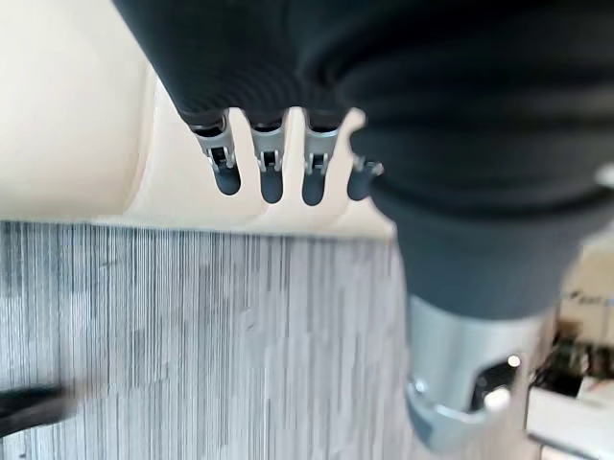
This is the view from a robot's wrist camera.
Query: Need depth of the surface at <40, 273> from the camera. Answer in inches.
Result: About 20.7 in
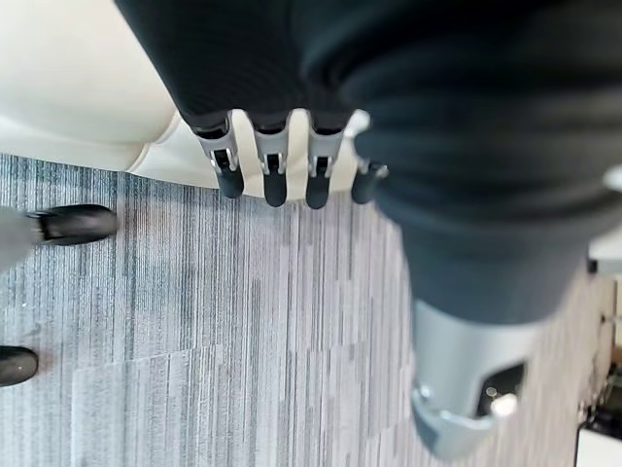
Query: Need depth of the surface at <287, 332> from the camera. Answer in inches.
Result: About 34.7 in
